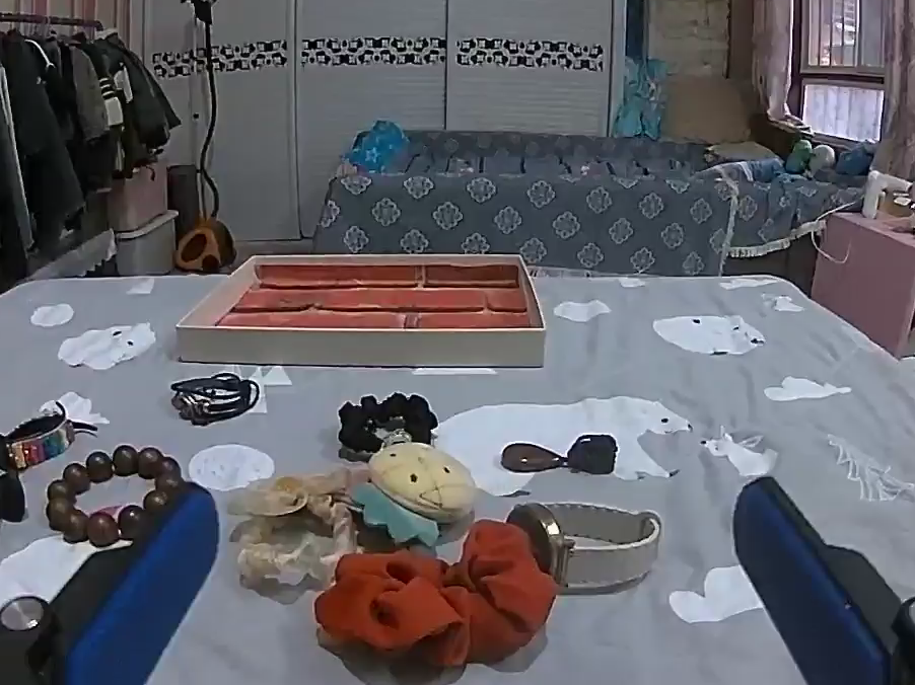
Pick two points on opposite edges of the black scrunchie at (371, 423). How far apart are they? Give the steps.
Actual size ≈ 6.5 cm
Edge pixels: (338, 433), (431, 411)
Size in the image = √((431 - 338)² + (433 - 411)²) = 96 px
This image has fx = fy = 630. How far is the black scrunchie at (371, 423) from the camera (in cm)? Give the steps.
Depth = focal length · actual size / size in the image = 630 · 6.5 / 96 = 42.7 cm
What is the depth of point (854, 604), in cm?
6.7
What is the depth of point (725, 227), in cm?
191.1
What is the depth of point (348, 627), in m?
0.217
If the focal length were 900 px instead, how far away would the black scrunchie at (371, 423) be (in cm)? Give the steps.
Depth = focal length · actual size / size in the image = 900 · 6.5 / 96 = 60.9 cm
